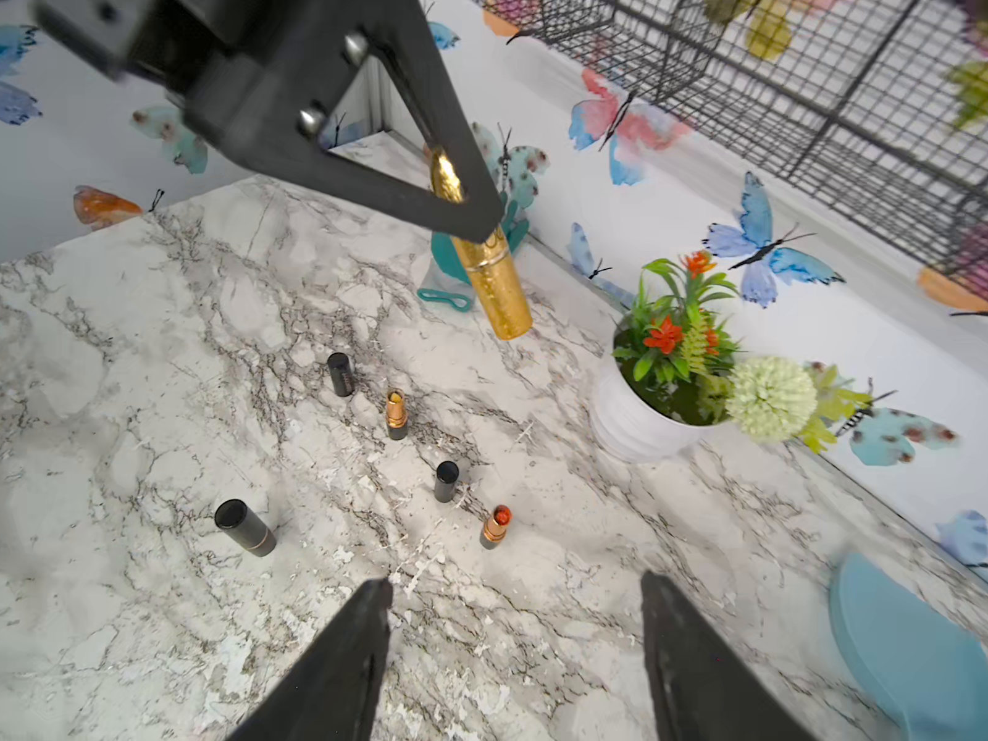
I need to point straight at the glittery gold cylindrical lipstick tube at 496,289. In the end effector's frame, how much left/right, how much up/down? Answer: left 0.4 cm, up 4.2 cm
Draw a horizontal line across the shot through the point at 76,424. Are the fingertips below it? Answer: yes
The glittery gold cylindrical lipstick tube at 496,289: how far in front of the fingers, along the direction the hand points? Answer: 9.2 cm
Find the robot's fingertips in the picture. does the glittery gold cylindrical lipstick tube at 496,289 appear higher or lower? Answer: higher
